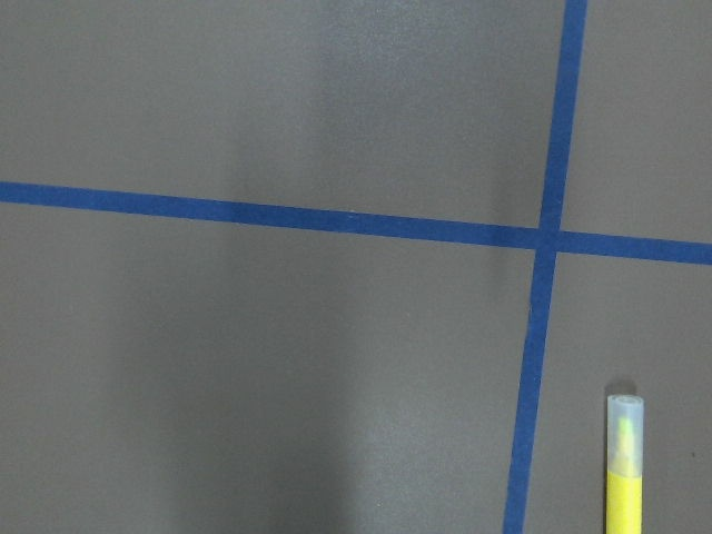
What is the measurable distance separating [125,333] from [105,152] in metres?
0.089

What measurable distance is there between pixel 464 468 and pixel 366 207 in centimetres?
13.8

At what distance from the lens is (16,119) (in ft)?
0.816

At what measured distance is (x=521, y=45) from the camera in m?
0.239

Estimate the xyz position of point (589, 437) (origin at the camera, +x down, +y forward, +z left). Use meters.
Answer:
(0.085, 0.252, -0.114)

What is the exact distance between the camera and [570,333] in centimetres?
24.8

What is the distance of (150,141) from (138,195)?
2.6cm

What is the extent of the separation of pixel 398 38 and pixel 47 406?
251 mm

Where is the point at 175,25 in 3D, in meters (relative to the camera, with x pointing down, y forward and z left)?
(-0.114, 0.243, 0.086)

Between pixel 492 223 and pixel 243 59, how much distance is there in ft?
0.465

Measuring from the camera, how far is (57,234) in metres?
0.252

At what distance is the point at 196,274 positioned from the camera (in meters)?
0.252

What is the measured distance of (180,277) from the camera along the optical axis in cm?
25.2

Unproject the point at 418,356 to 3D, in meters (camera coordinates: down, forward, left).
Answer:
(0.045, 0.251, -0.031)

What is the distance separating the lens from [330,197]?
0.810 feet

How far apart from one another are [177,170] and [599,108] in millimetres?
202

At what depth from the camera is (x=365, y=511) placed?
0.258 m

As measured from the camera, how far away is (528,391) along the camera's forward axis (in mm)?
251
